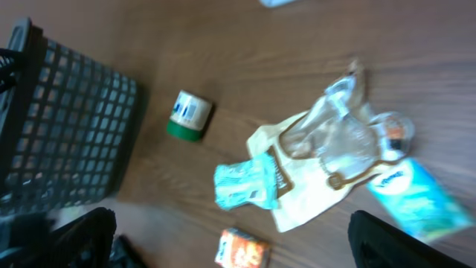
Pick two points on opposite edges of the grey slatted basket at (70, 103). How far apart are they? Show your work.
True size ≈ 35.9 cm
Opposite edges: (69, 49), (69, 205)
Size in the image = 205 − 49 = 156 px
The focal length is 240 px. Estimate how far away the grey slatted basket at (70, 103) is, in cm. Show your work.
Depth = focal length × true size / size in the image = 240 × 35.9 / 156 = 55.2 cm
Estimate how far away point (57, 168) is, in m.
0.54
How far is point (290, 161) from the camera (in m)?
0.32
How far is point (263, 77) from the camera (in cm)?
41.8
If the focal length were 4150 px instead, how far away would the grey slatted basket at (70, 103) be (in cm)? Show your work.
Depth = focal length × true size / size in the image = 4150 × 35.9 / 156 = 955.0 cm
